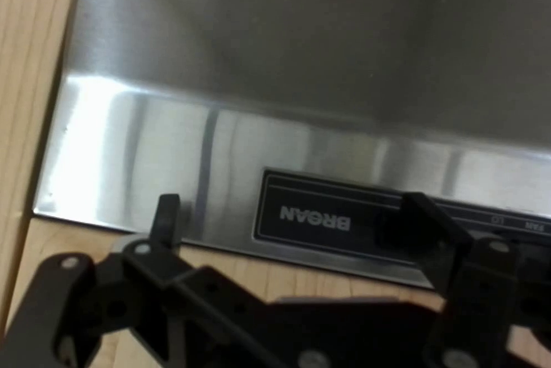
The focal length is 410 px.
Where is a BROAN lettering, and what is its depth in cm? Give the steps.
Position in the image: (313, 217)
Opposite edges: (280, 211), (350, 224)
Size in pixels = √((350 - 280)² + (224 - 211)²) = 71 px
Real size ≈ 2.9 cm
Depth = focal length × real size / size in pixels = 410 × 2.9 / 71 = 16.7 cm
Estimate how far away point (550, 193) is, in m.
0.168
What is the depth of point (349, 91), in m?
0.173
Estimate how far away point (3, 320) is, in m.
0.172
